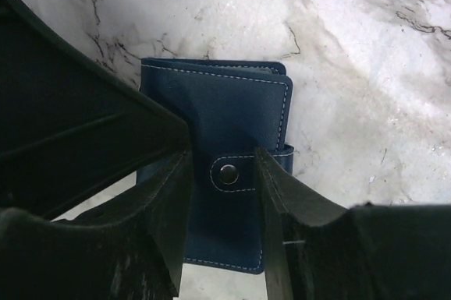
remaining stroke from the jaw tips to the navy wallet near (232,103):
1.8 centimeters
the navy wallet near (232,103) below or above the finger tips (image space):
above
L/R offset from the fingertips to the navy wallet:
0.5 centimeters to the right
